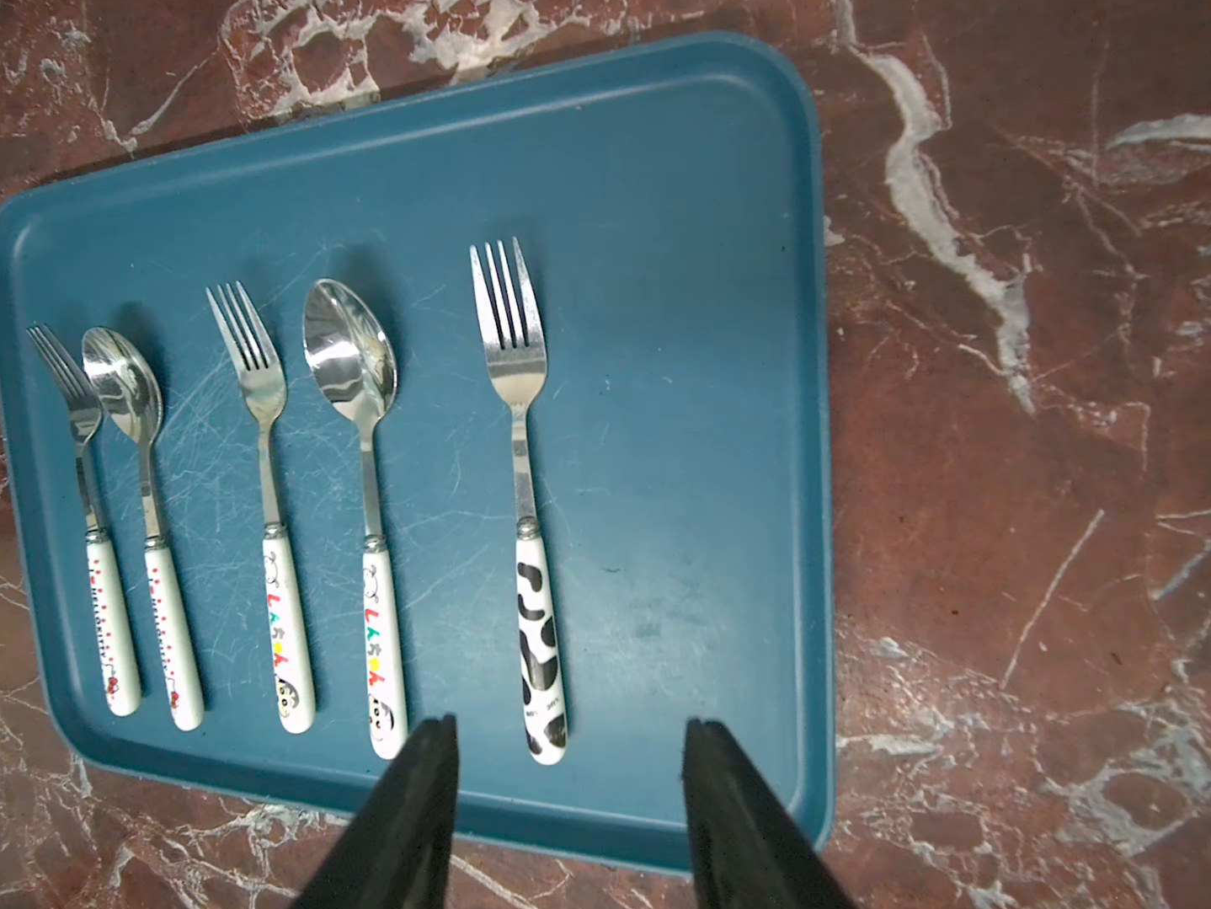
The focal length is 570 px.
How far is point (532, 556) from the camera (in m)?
0.208
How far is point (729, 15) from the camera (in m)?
0.186
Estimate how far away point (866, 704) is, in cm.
19.6
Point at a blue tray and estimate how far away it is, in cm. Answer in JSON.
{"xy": [642, 158], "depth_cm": 19.4}
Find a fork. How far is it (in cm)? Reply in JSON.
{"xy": [508, 310], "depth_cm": 21.1}
